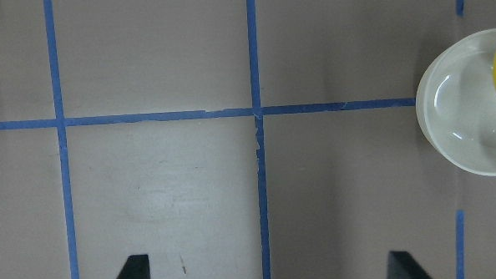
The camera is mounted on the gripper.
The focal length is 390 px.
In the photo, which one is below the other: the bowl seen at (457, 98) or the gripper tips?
the gripper tips
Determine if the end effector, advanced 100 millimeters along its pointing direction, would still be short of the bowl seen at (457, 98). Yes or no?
yes
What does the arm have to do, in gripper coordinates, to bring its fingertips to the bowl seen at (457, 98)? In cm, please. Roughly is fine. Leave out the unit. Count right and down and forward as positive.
25, -5, 31
